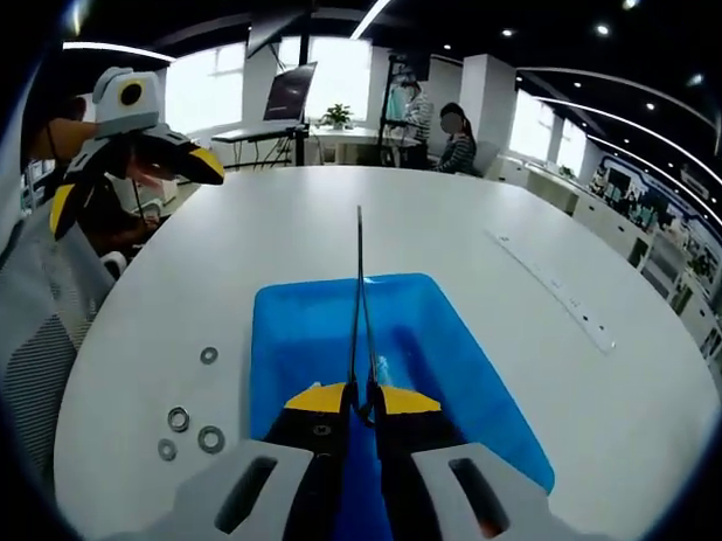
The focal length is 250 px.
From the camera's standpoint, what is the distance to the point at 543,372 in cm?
16.1

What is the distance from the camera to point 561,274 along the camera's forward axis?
0.997 ft

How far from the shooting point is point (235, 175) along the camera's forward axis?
23.58 inches

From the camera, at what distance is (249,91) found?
10.473ft

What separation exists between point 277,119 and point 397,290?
3.025ft

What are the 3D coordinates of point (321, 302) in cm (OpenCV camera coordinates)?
(-2.6, 2.1, 16.3)

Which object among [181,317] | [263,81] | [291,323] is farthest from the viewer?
[263,81]

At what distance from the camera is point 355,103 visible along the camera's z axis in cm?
366.4

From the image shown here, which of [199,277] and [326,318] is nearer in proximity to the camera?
[326,318]

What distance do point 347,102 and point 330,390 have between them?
4659 millimetres

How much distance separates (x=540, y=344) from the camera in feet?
0.619

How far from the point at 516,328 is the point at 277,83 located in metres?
1.125

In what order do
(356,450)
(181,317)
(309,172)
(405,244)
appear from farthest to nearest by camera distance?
(309,172) → (405,244) → (181,317) → (356,450)

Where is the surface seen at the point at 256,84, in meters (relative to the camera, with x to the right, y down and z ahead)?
(-1.852, -3.283, 3.148)

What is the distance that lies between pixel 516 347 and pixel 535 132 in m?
6.052

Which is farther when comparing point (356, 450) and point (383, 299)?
point (383, 299)

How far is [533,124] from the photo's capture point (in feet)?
12.099

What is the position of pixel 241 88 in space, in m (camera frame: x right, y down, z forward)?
(-2.136, -3.248, 3.110)

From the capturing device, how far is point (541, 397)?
0.140 m

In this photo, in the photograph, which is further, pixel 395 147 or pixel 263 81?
pixel 263 81

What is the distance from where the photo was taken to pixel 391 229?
14.07 inches

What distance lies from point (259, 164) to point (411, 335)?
4.507 m

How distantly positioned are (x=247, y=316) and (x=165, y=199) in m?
3.390
